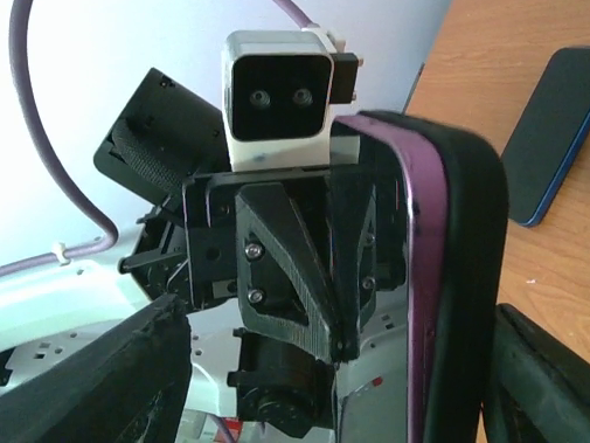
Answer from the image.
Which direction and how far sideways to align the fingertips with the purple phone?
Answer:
Taken left-right from the claw, the purple phone is located 1.4 centimeters to the right.
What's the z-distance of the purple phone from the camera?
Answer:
Looking through the camera, the purple phone is about 7.7 centimeters away.
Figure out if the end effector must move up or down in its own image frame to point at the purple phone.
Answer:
The gripper, to aim squarely at the purple phone, must move in the image up.
